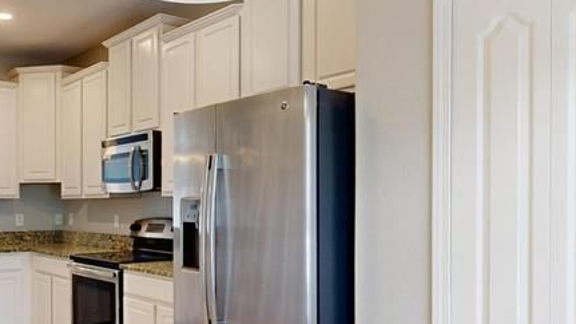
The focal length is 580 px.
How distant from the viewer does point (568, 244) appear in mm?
1910

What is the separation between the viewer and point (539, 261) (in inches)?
77.0

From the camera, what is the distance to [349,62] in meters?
2.76

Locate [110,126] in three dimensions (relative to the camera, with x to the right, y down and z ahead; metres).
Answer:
(-1.40, -0.28, 4.36)

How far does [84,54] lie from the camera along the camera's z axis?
537cm

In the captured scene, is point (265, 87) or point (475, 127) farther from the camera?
point (265, 87)

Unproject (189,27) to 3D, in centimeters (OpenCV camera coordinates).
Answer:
(-64, -84, 365)

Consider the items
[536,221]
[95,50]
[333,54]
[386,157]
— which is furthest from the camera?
[95,50]

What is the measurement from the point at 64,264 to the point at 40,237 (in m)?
1.20

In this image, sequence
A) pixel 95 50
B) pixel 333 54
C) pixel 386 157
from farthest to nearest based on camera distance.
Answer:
pixel 95 50
pixel 333 54
pixel 386 157

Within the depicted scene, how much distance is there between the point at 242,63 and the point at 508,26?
154 cm

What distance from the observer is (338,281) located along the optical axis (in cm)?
244

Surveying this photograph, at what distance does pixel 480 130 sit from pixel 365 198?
1.59 feet

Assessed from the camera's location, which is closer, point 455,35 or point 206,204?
point 455,35

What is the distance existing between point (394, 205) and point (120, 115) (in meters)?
2.61

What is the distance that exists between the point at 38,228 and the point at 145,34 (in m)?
2.50

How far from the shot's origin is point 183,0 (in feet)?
6.08

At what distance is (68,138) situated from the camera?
4814 millimetres

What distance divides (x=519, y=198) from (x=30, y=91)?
14.2ft

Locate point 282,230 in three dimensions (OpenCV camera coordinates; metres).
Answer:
(-0.04, 0.28, 2.39)

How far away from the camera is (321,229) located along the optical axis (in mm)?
2381

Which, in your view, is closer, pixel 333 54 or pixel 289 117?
pixel 289 117

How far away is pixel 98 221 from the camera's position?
5005mm
